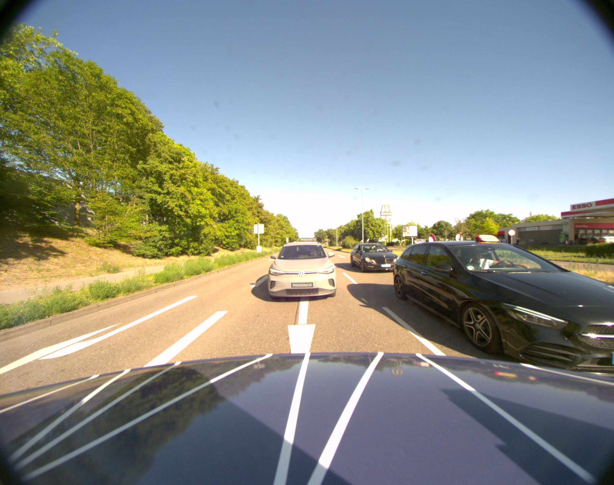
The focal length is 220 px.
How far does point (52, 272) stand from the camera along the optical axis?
9071 millimetres

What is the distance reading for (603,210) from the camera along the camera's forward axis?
27.8 m

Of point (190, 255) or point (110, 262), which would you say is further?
point (190, 255)

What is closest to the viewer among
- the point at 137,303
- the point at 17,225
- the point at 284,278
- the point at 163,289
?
the point at 284,278

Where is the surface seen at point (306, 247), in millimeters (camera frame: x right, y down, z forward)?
(-50, 103, 7338)

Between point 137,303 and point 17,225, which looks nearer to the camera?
point 137,303

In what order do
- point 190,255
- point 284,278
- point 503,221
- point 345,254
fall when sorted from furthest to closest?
point 503,221 > point 345,254 > point 190,255 > point 284,278

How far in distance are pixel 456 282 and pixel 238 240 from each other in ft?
97.2

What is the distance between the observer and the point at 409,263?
5375 mm

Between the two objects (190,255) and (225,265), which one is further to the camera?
(190,255)

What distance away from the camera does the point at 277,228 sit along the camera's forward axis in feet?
215

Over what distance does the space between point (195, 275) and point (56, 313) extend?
18.6 ft

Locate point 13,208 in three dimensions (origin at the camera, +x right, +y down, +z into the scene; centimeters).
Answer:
(-1355, -169, 993)

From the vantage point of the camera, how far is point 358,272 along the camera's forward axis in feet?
39.0

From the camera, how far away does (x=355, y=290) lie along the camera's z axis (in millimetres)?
7479

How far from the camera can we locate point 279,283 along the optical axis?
544cm

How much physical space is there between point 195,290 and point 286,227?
68.7 meters

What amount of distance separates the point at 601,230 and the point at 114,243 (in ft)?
207

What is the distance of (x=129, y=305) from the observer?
6496 mm

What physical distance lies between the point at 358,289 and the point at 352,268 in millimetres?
6148

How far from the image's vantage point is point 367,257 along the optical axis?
1091cm

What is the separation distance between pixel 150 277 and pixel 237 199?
23.5 metres

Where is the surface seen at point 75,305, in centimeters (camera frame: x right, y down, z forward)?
(-553, 143, 513)
